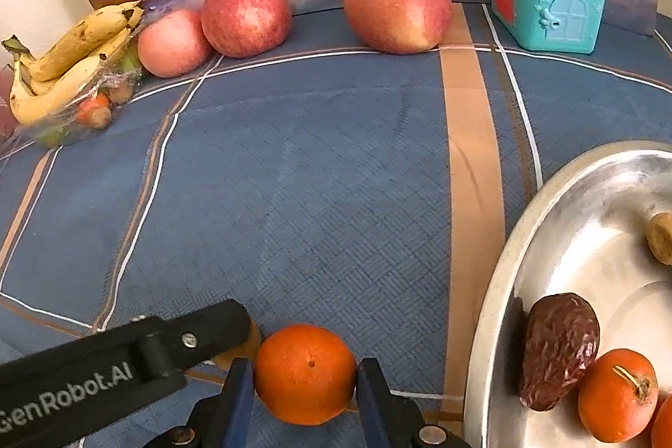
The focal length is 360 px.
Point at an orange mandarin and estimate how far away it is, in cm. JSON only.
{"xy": [304, 374], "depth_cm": 11.2}
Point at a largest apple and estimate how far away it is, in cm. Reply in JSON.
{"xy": [396, 3], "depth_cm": 16.7}
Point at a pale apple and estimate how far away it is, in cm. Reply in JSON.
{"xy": [171, 41], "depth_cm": 25.1}
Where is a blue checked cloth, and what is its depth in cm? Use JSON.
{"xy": [303, 197], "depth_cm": 18.2}
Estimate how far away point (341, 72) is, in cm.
21.2
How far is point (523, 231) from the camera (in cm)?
11.2
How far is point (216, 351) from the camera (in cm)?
11.8
